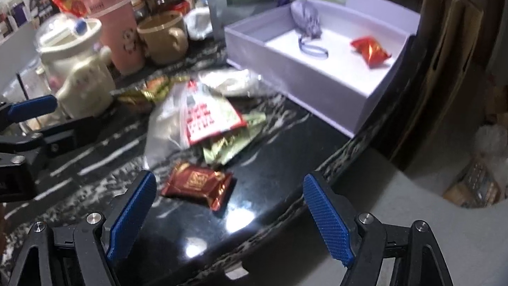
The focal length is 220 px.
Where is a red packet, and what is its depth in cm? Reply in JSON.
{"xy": [370, 51], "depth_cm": 28.0}
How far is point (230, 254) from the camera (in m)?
0.15
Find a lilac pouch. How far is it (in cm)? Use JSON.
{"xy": [307, 21], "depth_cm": 34.9}
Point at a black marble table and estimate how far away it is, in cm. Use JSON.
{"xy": [270, 172], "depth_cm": 19.9}
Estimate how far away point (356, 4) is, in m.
0.47
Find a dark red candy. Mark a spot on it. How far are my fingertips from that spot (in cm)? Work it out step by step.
Where the fingertips would meet: at (232, 172), depth ≈ 12.9 cm
Dark red candy: at (199, 184), depth ≈ 18.6 cm
Ahead = object depth - fingertip depth = 18.6 - 12.9 = 5.7 cm
Right of the fingertips ≈ -2.8 cm
Down from the fingertips ≈ 2.8 cm
Straight-line distance = sqrt(ahead^2 + right^2 + down^2) = sqrt(5.7^2 + (-2.8)^2 + 2.8^2) = 6.9 cm
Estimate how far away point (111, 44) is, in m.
0.32
